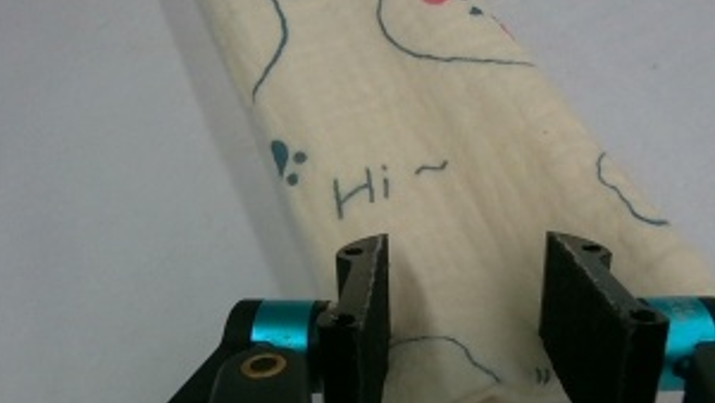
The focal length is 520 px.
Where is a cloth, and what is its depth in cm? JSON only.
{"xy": [434, 151], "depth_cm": 13.7}
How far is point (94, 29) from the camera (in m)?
0.180
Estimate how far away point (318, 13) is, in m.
0.168
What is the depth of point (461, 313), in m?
0.101
